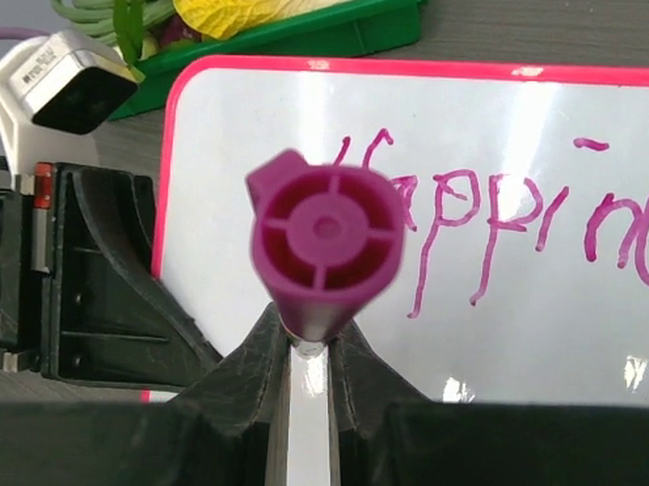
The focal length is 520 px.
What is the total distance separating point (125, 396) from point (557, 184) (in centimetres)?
33.8

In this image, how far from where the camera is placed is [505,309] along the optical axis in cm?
18.5

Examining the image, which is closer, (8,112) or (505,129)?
(505,129)

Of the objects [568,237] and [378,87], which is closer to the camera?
[568,237]

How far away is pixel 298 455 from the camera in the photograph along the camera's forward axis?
223 mm

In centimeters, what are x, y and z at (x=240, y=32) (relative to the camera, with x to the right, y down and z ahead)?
(-7.2, -18.1, 44.3)

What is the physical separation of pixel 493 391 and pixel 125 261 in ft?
0.552

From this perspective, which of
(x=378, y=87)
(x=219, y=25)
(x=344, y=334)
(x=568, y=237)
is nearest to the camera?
(x=344, y=334)

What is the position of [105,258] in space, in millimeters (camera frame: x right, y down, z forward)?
(-102, 7, 236)

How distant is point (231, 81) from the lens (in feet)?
0.759

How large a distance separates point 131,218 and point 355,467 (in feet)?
0.754

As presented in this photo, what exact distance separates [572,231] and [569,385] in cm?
5.4

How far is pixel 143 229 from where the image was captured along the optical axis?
256 mm

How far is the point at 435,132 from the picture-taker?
194 millimetres

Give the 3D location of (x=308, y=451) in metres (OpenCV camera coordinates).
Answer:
(-0.007, 0.091, 0.221)

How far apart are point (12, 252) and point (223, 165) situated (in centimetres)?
10.2

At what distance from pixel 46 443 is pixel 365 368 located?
0.069 m

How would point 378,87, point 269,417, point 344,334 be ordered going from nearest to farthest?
point 269,417 < point 344,334 < point 378,87

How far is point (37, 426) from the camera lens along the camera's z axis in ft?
0.109

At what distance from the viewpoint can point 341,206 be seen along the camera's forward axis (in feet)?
0.175

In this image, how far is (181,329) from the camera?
0.237 meters

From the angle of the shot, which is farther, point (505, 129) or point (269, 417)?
point (505, 129)

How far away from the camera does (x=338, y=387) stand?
0.088 meters
